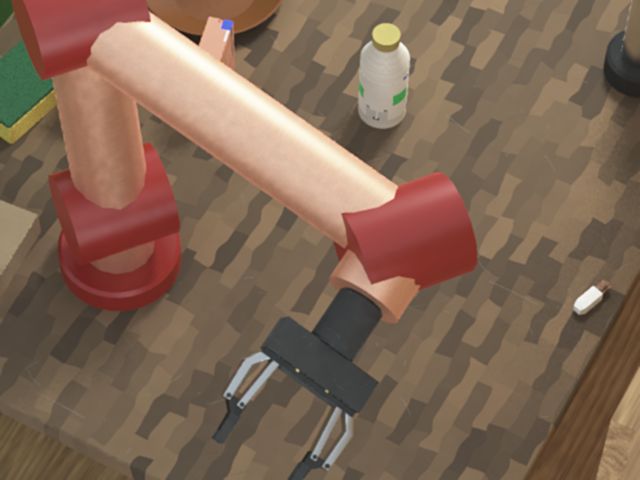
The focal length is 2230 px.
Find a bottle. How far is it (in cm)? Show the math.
Position in the image: (383, 78)
Edge pixels: (360, 74), (408, 77)
Size in the image = sqrt((408 - 360)^2 + (77 - 74)^2) = 48 px
Physical size: about 5.3 cm
Depth = focal length * physical size / size in the image = 2230 * 5.3 / 48 = 246.2 cm
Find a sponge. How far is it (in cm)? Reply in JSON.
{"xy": [22, 94], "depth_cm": 247.6}
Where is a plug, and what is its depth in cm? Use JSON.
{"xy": [591, 297], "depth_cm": 236.8}
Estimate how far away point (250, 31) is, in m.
2.575
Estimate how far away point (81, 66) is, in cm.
209.3
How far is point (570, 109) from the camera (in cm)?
251.9
